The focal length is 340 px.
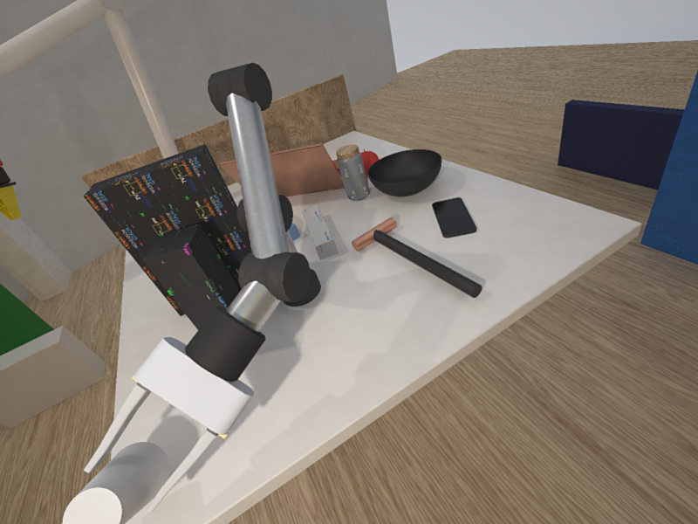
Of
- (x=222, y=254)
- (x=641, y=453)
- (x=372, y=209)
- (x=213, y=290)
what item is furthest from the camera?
(x=641, y=453)

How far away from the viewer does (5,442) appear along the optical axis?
1.54m

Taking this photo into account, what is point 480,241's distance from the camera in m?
0.68

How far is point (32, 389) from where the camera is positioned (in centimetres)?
156.2

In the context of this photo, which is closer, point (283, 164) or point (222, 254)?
point (222, 254)

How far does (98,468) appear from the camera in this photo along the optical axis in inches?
52.09

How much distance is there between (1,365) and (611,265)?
267.5cm

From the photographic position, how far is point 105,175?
1.08 meters

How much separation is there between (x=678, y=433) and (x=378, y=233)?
103.6 centimetres

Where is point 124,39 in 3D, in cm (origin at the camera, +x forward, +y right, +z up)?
(88.3, -58.1, 57.4)

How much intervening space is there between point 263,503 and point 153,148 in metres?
1.19

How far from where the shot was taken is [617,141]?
1.82 meters

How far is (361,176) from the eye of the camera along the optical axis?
2.929ft

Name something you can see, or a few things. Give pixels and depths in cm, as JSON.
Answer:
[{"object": "bowl", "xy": [404, 171], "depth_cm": 95.9}, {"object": "jar", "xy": [352, 172], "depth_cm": 87.7}, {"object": "phone", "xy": [454, 217], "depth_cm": 74.4}, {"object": "hammer", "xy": [415, 257], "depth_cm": 65.1}]

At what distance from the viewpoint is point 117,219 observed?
58.9 cm

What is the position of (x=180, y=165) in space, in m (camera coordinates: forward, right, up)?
(0.575, -0.285, 0.163)

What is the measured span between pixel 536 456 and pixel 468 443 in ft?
0.62

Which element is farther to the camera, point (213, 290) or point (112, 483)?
point (213, 290)
